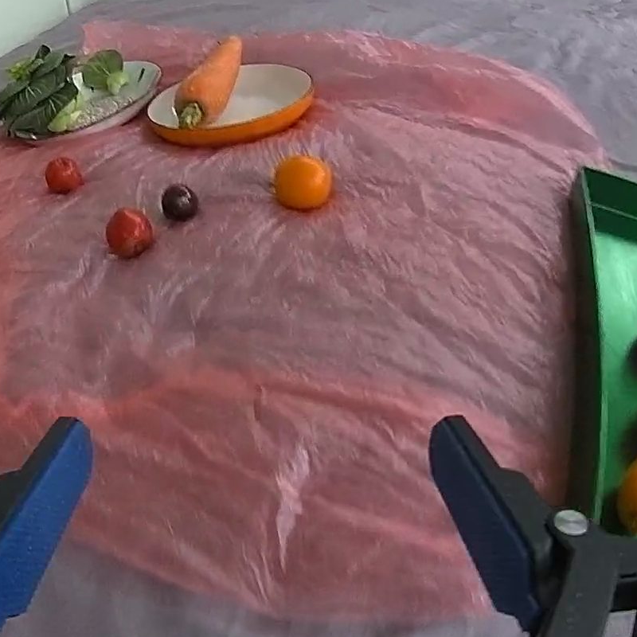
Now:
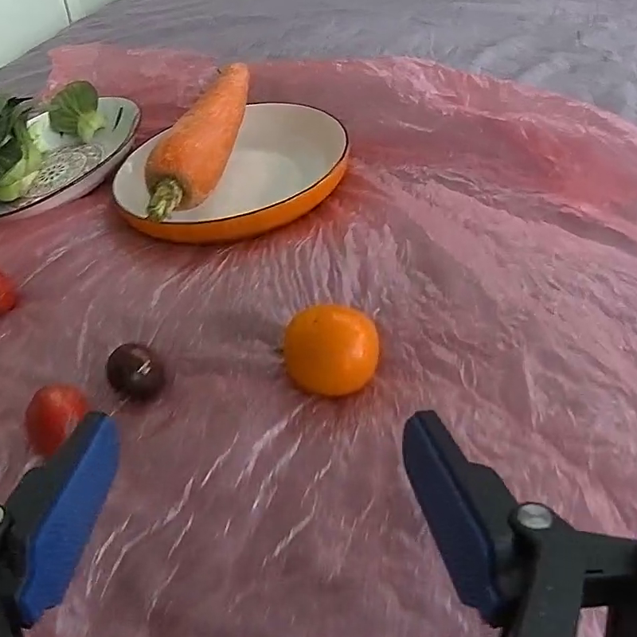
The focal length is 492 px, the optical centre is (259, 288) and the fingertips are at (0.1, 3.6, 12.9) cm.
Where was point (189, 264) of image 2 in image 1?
[206, 154]
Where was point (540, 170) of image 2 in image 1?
[449, 100]
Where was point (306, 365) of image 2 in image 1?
[287, 187]
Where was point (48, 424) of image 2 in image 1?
[123, 227]
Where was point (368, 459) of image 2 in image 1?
[326, 231]
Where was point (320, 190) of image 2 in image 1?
[294, 110]
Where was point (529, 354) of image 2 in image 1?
[424, 183]
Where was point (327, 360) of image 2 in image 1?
[300, 183]
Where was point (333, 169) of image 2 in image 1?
[303, 97]
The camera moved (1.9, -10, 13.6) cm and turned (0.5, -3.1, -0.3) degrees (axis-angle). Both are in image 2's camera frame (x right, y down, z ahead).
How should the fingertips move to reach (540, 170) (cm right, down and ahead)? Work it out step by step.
Same point in image 1: (449, 100)
Lens distortion: too large to triangulate
Estimated depth ≈ 28.2 cm
Right of the camera ≈ 18.6 cm
Down from the camera ≈ -7.8 cm
From the fingertips = (right, down, depth) - fingertips = (18.6, -7.8, 28.2) - (0.1, 3.6, 12.9) = (18.5, -11.4, 15.3) cm
Between the fingers? no
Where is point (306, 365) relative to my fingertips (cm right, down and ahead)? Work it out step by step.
Same point in image 1: (287, 187)
Lens distortion: small
Without the rotation = (287, 187) rotated by (-0.5, 3.1, 0.3) degrees = (314, 191)
Shift in y = 191 - 365 = -174 px
Pixels from centre = 191 - 288 = -97 px
Depth = (focal length · move down - pixels from centre · move ahead) / shift = (492 · (-10) - (-97) · 13.6) / (-174) = (-4920 - (-1319.2)) / (-174) = -3600.8 / (-174) = 20.7 cm
Right of the camera = (x - centre x) · depth / focal length = (306 - 259) · 20.7 / 492 = 2.0 cm
Down from the camera = (y - centre y) · depth / focal length = (365 - 288) · 20.7 / 492 = 3.2 cm
From the fingertips = (right, down, depth) - fingertips = (2.0, 3.2, 20.7) - (0.1, 3.6, 12.9) = (1.9, -0.4, 7.8) cm
Between the fingers? no
